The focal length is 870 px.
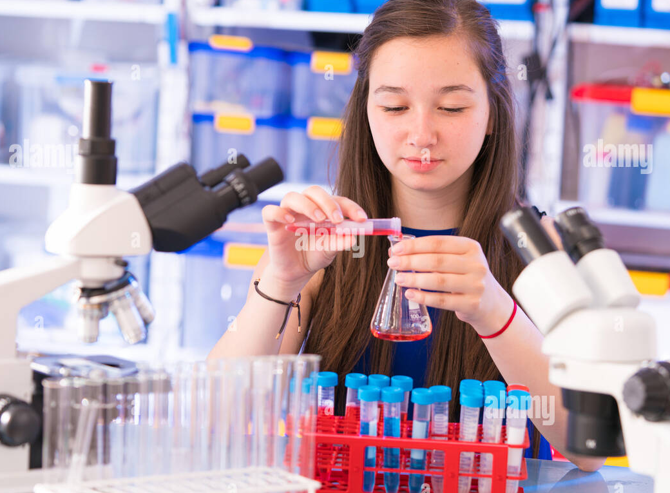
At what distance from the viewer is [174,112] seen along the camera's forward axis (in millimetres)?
2584

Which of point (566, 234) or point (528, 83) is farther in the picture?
point (528, 83)

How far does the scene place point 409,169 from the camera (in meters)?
1.37

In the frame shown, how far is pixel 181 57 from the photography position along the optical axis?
2.57m

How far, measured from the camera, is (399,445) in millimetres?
984

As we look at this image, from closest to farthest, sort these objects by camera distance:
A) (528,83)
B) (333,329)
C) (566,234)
1. (566,234)
2. (333,329)
3. (528,83)

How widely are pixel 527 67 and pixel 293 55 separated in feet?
2.30

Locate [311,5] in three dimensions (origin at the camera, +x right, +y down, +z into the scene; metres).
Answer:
(-0.07, -0.71, 2.59)

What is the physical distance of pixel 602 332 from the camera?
70cm

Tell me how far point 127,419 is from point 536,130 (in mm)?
1912

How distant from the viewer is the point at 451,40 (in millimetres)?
1416

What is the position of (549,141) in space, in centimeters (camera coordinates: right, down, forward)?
(61, -30, 249)

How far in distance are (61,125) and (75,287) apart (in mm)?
2045

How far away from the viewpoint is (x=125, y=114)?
2700 mm

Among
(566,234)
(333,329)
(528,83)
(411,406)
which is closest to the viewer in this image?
(566,234)

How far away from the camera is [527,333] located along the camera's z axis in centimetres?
127

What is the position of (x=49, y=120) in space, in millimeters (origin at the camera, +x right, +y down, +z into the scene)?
(-893, -394, 2718)

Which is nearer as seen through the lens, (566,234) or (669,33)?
(566,234)

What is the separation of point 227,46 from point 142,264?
72 cm

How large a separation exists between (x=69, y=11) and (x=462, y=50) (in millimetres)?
1595

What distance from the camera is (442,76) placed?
4.45 ft

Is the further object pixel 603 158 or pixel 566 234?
pixel 603 158

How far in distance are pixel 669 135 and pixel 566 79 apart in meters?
0.34
